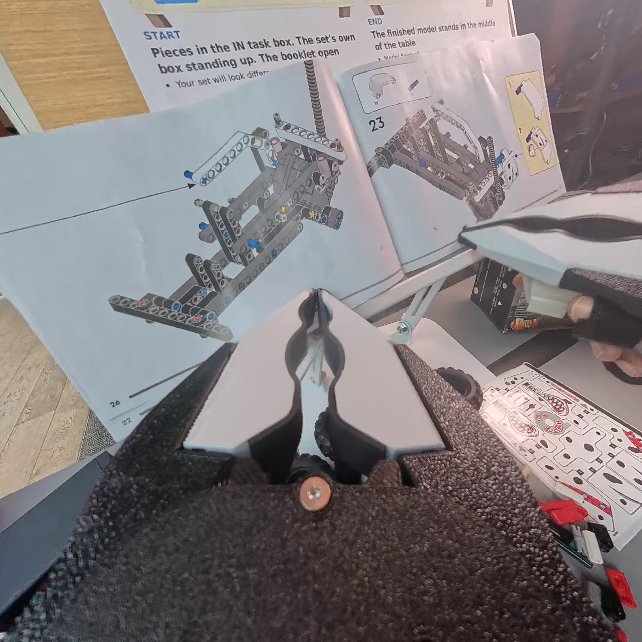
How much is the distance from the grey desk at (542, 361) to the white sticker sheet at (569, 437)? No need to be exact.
0.09 m.
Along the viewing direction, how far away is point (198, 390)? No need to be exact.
0.08 m.
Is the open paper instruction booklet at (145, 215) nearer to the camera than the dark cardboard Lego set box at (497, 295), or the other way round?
The open paper instruction booklet.
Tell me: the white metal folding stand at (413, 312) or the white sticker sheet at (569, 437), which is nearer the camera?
The white sticker sheet.
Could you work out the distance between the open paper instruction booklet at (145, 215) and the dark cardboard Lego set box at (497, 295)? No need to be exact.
0.38 m.
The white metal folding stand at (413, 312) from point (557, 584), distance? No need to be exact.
0.30 m.
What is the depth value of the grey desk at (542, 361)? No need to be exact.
0.31 m.
